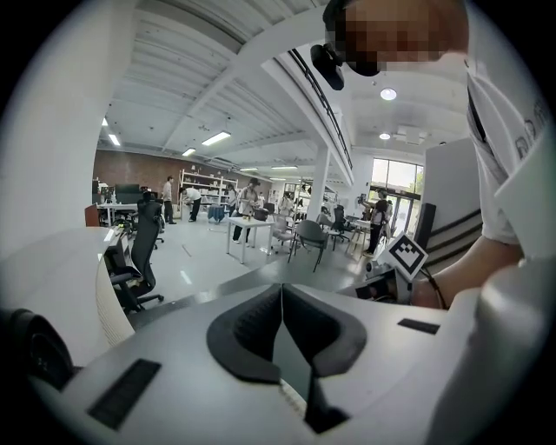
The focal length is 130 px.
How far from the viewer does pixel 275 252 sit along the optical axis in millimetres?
2909

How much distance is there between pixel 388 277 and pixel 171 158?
6350 mm

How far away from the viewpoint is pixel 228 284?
1.268 meters

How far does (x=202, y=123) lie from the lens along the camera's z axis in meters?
2.104

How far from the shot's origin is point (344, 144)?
4.295m

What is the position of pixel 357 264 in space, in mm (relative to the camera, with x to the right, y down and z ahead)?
(1568, 845, 2268)

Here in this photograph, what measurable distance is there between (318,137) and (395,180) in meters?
6.176

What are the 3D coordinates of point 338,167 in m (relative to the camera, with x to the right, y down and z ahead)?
(1.919, -1.718, 3.737)

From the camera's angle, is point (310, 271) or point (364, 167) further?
point (364, 167)

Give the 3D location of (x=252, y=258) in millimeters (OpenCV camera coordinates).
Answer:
(-491, 722, 2475)

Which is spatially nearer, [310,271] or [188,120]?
[310,271]

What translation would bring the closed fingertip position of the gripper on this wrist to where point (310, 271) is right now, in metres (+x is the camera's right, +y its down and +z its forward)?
(0.484, 0.692, 1.737)

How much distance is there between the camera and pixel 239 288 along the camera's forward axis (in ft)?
4.062

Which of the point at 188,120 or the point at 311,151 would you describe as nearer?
the point at 188,120

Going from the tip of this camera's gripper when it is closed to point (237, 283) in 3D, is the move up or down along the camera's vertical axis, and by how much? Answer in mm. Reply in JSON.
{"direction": "down", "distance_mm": 624}

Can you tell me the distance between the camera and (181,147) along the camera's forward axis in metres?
3.764

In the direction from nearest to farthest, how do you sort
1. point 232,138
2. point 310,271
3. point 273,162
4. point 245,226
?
1. point 310,271
2. point 245,226
3. point 232,138
4. point 273,162

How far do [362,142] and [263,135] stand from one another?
572.4 centimetres

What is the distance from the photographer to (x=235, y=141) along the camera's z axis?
135.97 inches

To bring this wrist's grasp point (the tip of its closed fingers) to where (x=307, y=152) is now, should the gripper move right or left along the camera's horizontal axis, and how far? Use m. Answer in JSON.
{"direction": "right", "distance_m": 0.907}

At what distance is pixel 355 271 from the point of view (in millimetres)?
1973

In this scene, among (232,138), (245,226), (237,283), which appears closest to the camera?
(237,283)

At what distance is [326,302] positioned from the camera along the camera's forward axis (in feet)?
0.237

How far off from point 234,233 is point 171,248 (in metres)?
1.431

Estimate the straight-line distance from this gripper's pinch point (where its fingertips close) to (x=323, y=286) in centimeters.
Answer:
170.0

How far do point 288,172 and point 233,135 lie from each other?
2504mm

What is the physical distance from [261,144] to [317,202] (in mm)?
2172
